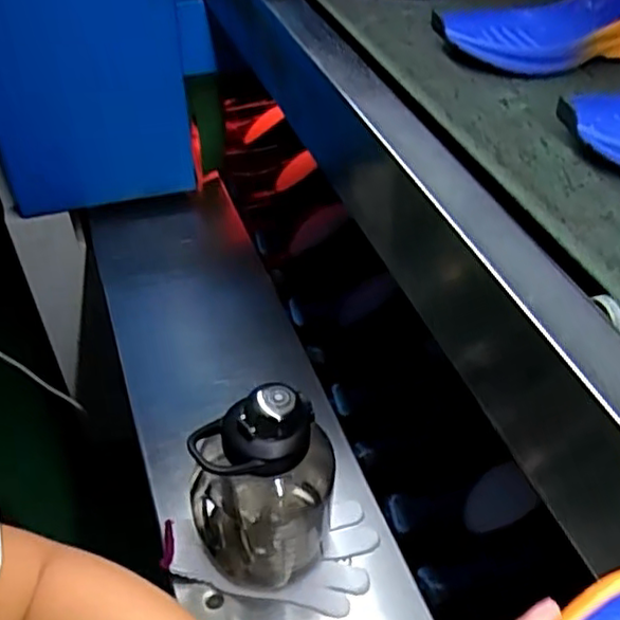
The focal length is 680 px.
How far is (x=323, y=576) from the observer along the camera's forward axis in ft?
2.25

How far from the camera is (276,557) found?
2.196ft

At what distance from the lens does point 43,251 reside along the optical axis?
1.17m

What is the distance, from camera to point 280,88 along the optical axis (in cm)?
77.7

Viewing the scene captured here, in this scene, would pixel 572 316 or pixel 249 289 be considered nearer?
pixel 572 316

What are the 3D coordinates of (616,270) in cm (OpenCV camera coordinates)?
(18.2, -2.3, 40.8)

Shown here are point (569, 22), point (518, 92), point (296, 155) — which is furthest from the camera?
point (296, 155)

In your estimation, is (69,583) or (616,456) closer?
(69,583)

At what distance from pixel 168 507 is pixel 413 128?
501mm

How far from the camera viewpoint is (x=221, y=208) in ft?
3.93

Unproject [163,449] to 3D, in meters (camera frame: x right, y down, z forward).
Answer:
(-0.172, 0.163, 0.793)

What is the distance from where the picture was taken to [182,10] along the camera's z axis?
3.330 ft

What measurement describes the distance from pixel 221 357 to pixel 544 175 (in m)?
0.58

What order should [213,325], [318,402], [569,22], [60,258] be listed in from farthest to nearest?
[60,258] > [213,325] > [318,402] > [569,22]

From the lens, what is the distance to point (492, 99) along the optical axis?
58.3 cm

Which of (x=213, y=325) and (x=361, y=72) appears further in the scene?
(x=213, y=325)

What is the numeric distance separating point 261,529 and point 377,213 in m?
0.79

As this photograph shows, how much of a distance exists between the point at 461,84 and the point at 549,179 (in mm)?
164

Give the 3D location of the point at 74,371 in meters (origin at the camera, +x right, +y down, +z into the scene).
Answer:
(-0.470, 0.125, 1.366)

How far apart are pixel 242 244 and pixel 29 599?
2.883ft

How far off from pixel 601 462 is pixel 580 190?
37.5 cm

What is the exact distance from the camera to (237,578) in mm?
665

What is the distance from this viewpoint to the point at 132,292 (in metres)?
1.07
